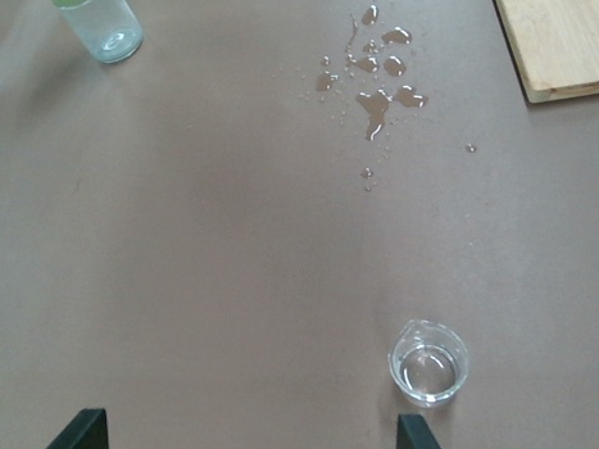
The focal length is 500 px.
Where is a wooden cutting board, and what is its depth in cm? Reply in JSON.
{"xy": [577, 39], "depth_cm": 43.8}
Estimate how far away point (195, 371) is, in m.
0.403
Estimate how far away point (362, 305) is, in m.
0.394
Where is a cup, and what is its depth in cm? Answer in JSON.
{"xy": [427, 357], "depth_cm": 36.3}
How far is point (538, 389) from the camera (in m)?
0.336
